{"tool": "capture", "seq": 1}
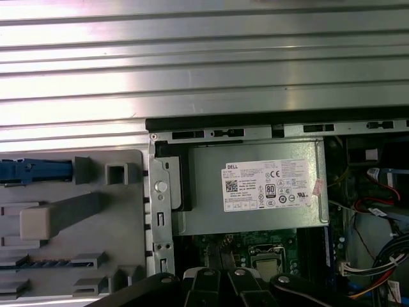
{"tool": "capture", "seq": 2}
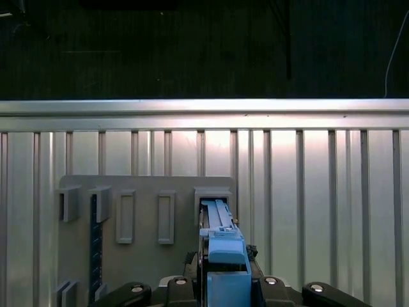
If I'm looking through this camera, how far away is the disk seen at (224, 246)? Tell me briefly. Somewhere near 132 mm.
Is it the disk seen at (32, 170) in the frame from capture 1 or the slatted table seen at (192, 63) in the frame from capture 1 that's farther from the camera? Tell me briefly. The slatted table is further.
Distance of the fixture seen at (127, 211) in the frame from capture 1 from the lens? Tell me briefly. Around 370 mm.
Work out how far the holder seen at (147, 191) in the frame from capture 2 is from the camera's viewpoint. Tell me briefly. 293 mm from the camera.
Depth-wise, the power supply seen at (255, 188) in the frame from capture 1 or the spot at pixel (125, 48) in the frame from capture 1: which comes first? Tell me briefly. The power supply seen at (255, 188) in the frame from capture 1 is nearer.
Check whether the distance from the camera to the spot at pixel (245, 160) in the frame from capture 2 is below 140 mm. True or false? False
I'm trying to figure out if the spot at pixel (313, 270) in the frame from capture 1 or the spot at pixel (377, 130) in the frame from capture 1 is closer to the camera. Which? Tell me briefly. The spot at pixel (377, 130) in the frame from capture 1, by the look of it.
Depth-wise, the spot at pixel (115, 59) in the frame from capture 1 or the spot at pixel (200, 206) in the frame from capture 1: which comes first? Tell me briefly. That's the spot at pixel (200, 206) in the frame from capture 1.
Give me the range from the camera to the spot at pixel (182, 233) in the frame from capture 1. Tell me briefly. 220 mm, roughly.
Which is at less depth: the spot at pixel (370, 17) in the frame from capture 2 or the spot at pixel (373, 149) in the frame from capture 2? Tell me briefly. Should be the spot at pixel (373, 149) in the frame from capture 2.
